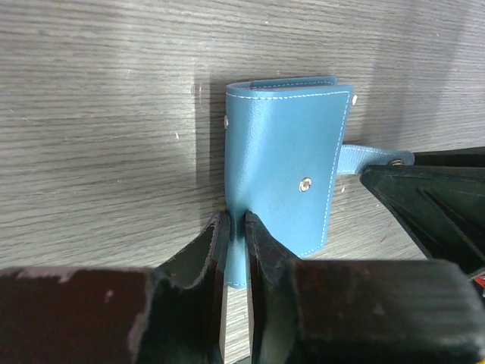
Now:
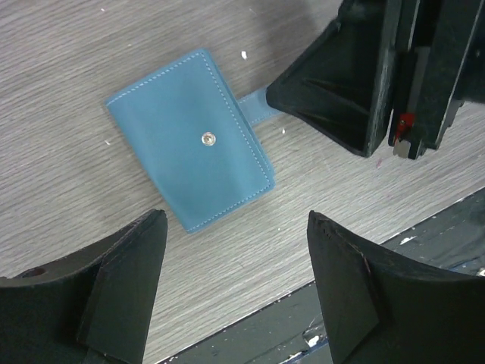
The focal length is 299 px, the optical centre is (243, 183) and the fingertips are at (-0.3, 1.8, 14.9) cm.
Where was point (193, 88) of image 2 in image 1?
[322, 124]
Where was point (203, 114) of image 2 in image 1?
[314, 157]
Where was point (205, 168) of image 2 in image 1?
[285, 215]
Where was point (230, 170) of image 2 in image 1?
[303, 224]
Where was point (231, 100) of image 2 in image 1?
[339, 152]
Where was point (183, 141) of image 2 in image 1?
[284, 175]
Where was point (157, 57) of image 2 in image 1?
[286, 55]
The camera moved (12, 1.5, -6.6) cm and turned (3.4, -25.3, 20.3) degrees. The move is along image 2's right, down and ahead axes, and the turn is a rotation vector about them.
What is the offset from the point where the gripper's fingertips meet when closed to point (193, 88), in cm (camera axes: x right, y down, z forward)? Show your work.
In image 1: (322, 124)
Lens distortion: small
With the camera's turn undone = (322, 124) rotated by (-3.4, 25.3, -20.3) degrees = (457, 75)
Shift in x = 457 - 193 = 264 px
Pixels from centre = 457 - 243 = 214 px
Depth = (focal length × move right - pixels from centre × move ahead) / shift = (299 × 12 - 214 × (-6.6)) / 264 = (3588 - (-1412.4)) / 264 = 5000.4 / 264 = 18.9 cm
Right of the camera = (x - centre x) × depth / focal length = (193 - 243) × 18.9 / 299 = -3.2 cm
Down from the camera = (y - centre y) × depth / focal length = (88 - 183) × 18.9 / 299 = -6.0 cm
Offset = (right, down, depth) - fingertips = (-3.2, -6.0, 18.9) - (-0.3, 1.8, 14.9) = (-2.9, -7.8, 4.0) cm
Between the fingers? no
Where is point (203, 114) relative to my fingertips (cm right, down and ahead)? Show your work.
In image 1: (314, 157)
Lens distortion: small
With the camera's turn undone = (314, 157) rotated by (-3.4, 25.3, -20.3) degrees = (463, 116)
Shift in x = 463 - 203 = 260 px
Pixels from centre = 463 - 243 = 220 px
Depth = (focal length × move right - pixels from centre × move ahead) / shift = (299 × 12 - 220 × (-6.6)) / 260 = (3588 - (-1452)) / 260 = 5040 / 260 = 19.4 cm
Right of the camera = (x - centre x) × depth / focal length = (203 - 243) × 19.4 / 299 = -2.6 cm
Down from the camera = (y - centre y) × depth / focal length = (114 - 183) × 19.4 / 299 = -4.5 cm
Offset = (right, down, depth) - fingertips = (-2.6, -4.5, 19.4) - (-0.3, 1.8, 14.9) = (-2.3, -6.3, 4.5) cm
Between the fingers? no
